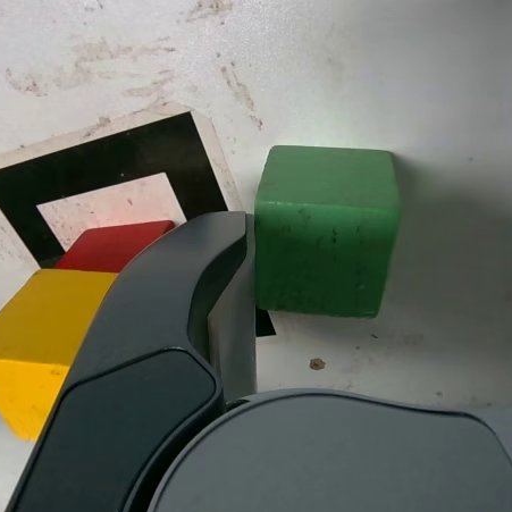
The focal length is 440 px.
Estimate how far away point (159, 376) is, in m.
0.072
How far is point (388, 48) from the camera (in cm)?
12.7
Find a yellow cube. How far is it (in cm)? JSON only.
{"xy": [21, 358], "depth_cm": 12.7}
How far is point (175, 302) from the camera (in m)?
0.085
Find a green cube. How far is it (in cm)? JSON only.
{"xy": [326, 204], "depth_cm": 11.9}
